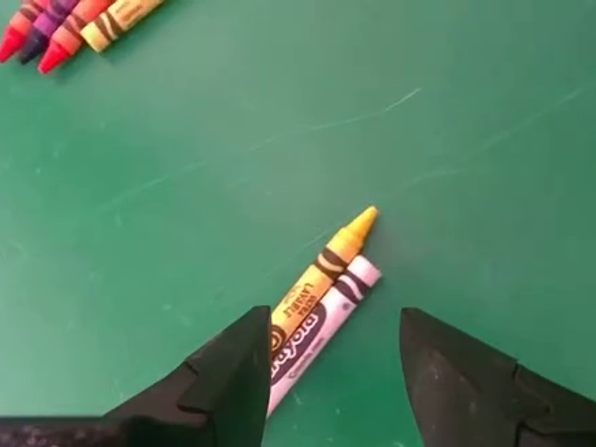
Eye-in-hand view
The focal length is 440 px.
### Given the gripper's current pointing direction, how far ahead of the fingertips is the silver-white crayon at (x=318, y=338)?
1.0 centimeters.

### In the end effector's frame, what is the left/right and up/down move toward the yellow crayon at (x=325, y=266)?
0.2 centimeters left / 0.8 centimeters up.

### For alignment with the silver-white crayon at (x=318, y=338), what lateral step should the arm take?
0.4 centimeters left.

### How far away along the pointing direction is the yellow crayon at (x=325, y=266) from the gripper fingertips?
1.9 centimeters.

